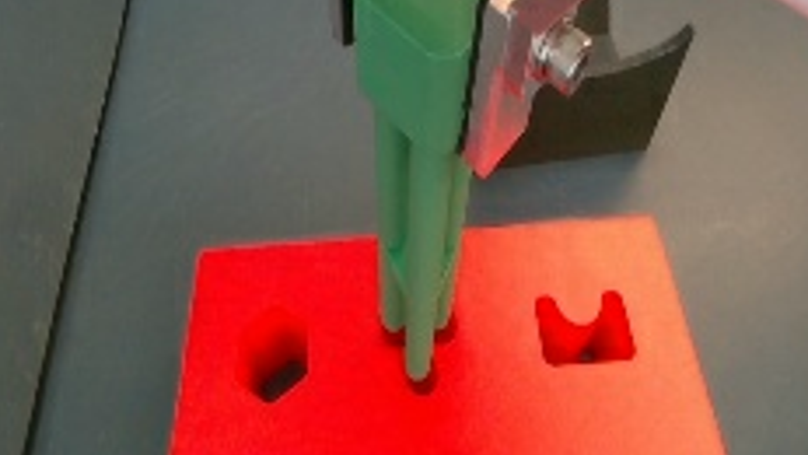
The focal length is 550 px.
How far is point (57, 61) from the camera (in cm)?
36.0
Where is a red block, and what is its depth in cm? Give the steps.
Position in the image: (564, 439)
Edges: (176, 421), (711, 421)
Apparent size = 711 - 176 = 535 px
True size ≈ 22.9 cm
Distance from the camera = focal length × true size / apparent size = 550 × 22.9 / 535 = 23.5 cm
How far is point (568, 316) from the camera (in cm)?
25.3
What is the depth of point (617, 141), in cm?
35.2
